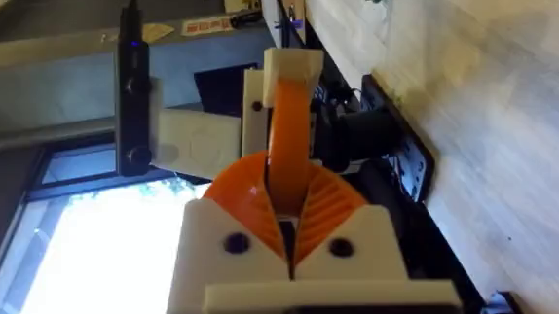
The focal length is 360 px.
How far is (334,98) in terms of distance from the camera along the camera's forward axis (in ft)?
2.397

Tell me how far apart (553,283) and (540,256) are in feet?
0.061

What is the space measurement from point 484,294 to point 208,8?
218.07 inches

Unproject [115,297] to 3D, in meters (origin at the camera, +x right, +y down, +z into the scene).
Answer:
(-1.336, 1.151, 2.942)

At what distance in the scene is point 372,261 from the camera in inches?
5.21

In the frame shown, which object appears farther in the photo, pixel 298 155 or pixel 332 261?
pixel 298 155

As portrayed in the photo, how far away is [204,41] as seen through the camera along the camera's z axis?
325.5cm

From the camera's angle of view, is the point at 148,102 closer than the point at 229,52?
Yes

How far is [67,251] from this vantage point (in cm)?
316.4

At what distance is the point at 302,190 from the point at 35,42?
159.99 inches

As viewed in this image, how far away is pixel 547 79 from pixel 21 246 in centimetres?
381.1

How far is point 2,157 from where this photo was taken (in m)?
3.499

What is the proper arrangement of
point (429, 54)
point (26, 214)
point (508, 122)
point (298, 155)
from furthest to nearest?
point (26, 214) → point (429, 54) → point (508, 122) → point (298, 155)

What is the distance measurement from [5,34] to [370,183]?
4855 millimetres

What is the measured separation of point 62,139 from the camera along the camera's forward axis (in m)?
3.577

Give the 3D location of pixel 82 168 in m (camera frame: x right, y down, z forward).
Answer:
(-1.946, 0.114, 3.540)

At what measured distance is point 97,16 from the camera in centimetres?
411.6

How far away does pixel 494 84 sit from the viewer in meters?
0.265

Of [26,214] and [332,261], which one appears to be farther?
[26,214]

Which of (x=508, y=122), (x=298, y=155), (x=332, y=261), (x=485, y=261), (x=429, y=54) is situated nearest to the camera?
(x=332, y=261)

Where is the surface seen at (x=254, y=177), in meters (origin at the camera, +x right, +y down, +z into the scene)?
(-0.012, 0.010, 0.177)

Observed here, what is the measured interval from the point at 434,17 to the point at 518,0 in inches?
3.98

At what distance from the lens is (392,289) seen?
11.3 centimetres
